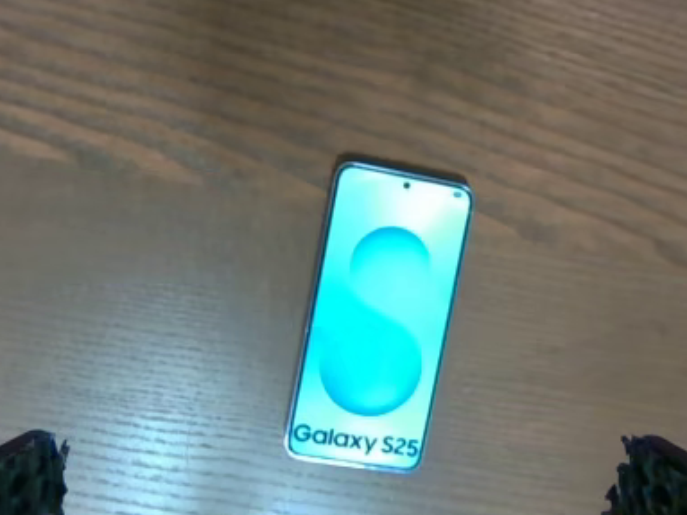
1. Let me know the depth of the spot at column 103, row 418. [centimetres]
About 27.6 centimetres
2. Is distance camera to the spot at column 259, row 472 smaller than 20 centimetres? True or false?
False
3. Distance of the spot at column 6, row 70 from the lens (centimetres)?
About 25.8 centimetres
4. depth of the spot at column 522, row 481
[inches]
About 12.4 inches
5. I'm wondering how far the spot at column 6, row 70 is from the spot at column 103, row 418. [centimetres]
About 16.5 centimetres
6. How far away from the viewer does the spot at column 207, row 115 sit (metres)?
About 0.273 metres
